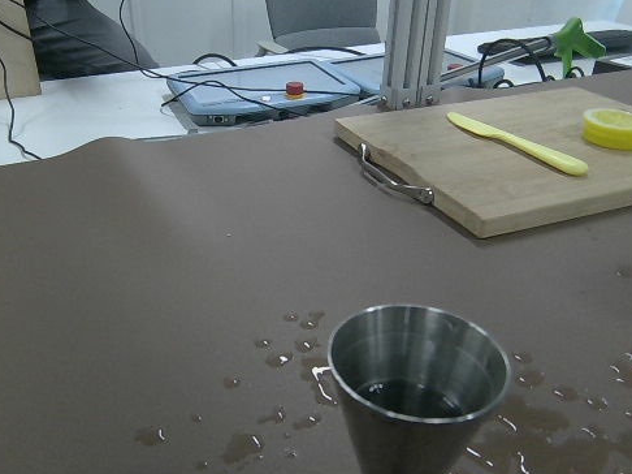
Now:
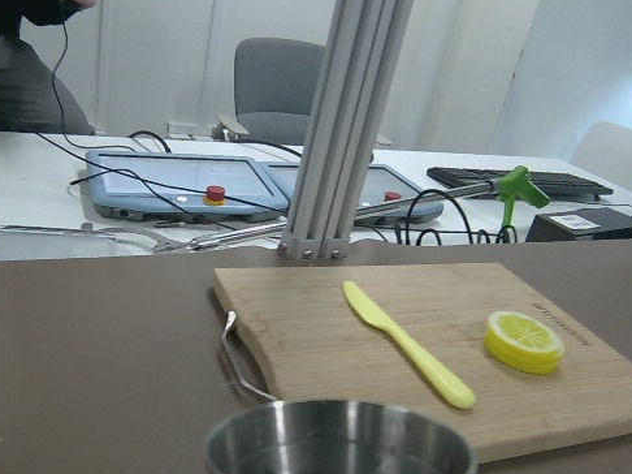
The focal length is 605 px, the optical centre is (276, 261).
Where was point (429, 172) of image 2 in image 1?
[480, 48]
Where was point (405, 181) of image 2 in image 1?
[460, 56]
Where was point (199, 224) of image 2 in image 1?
[286, 118]
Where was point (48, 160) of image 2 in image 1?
[134, 91]
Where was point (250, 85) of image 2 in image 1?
[283, 6]
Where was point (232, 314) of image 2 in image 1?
[363, 145]
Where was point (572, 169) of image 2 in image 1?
[620, 26]
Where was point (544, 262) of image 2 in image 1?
[616, 85]
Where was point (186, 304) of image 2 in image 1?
[320, 148]
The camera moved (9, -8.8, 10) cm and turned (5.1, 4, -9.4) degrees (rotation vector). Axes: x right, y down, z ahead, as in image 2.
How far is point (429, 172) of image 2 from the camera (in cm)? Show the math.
Match in image 1: (480, 48)
Lens distortion: small
With the camera's turn undone = (480, 48) rotated by (-5.1, -4, 9.4) degrees = (456, 141)
Shift in y = 141 − 172 = -31 px
Pixels from centre = 141 − 261 = -120 px
Depth = (focal length × move down − pixels from centre × move ahead) ÷ shift = (605 × (-8.8) − (-120) × 10) ÷ (-31) = (-5324 − (-1200)) ÷ (-31) = -4124 ÷ (-31) = 133.0 cm
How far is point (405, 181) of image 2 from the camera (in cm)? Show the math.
Match in image 1: (460, 56)
Lens distortion: small
With the camera's turn undone = (460, 56) rotated by (-5.1, -4, 9.4) degrees = (436, 145)
Shift in y = 145 − 181 = -36 px
Pixels from centre = 145 − 261 = -116 px
Depth = (focal length × move down − pixels from centre × move ahead) ÷ shift = (605 × (-8.8) − (-116) × 10) ÷ (-36) = (-5324 − (-1160)) ÷ (-36) = -4164 ÷ (-36) = 115.7 cm
